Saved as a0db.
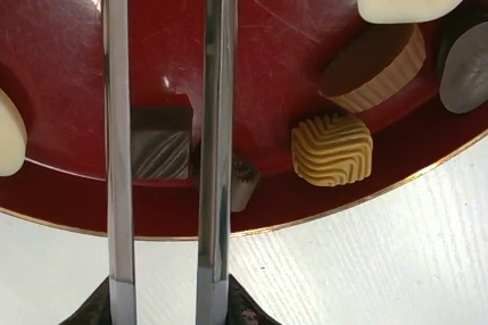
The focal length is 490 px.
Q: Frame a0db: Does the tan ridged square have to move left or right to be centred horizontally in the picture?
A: left
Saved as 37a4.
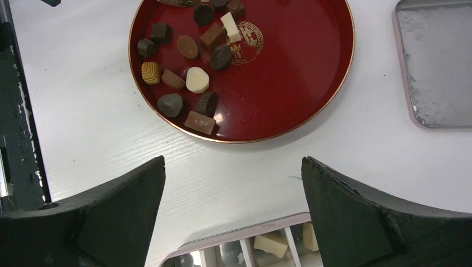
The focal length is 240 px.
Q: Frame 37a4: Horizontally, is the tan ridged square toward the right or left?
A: left
